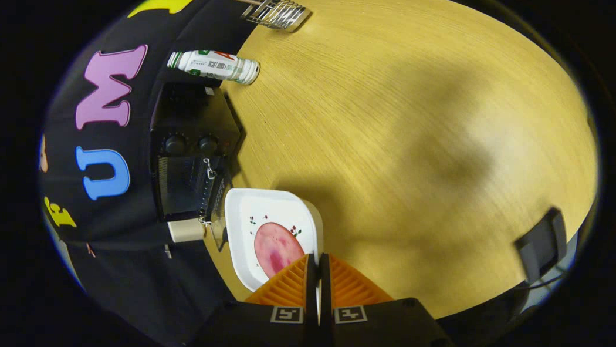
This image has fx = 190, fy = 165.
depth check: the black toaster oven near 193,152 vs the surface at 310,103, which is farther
The black toaster oven near 193,152 is the more distant one.
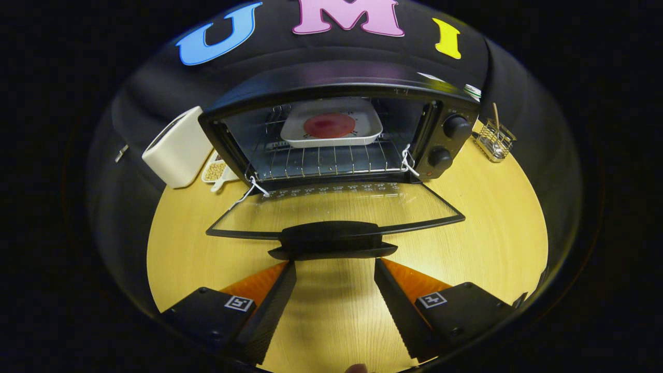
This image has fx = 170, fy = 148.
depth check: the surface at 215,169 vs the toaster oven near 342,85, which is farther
The surface at 215,169 is the more distant one.
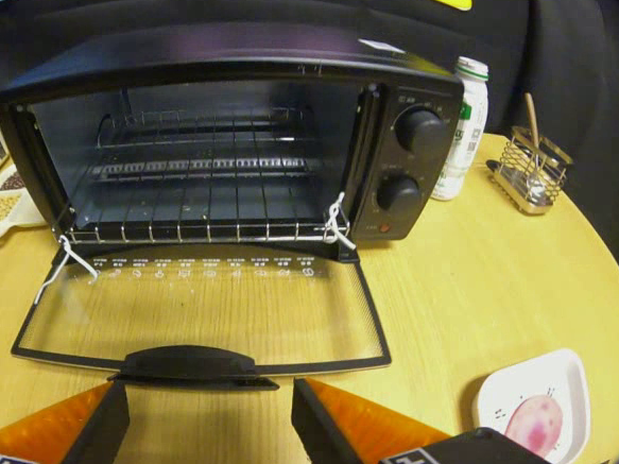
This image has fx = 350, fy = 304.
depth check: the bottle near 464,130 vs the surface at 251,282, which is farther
The bottle near 464,130 is the more distant one.
